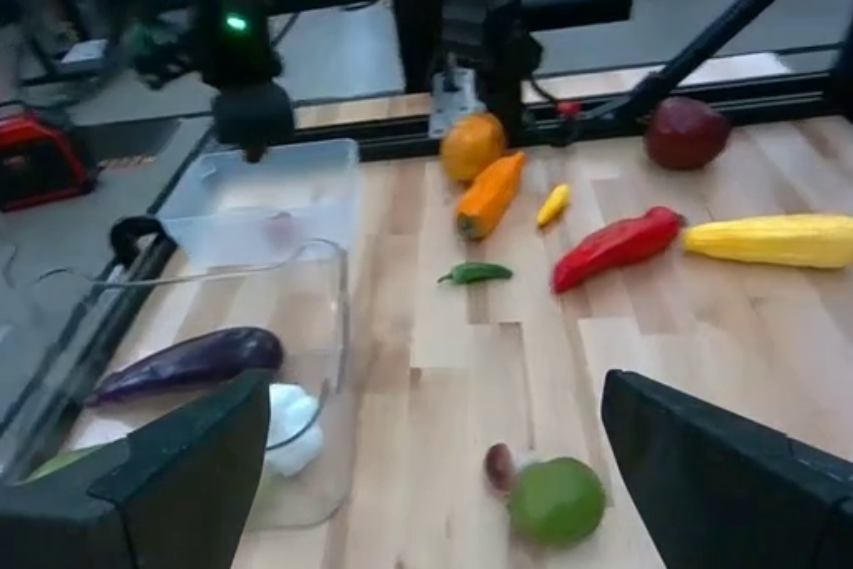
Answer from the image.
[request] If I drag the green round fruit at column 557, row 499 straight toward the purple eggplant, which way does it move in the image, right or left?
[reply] Left.
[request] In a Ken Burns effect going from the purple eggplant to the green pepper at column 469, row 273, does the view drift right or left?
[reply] Right.
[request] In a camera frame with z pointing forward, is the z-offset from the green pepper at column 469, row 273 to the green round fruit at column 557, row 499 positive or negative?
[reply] Negative.
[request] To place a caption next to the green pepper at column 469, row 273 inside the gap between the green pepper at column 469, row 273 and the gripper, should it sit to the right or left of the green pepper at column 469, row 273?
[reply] Left.
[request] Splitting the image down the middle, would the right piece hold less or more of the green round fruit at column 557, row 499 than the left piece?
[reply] More.
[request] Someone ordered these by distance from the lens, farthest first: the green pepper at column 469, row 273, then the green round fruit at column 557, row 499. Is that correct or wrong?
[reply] Correct.
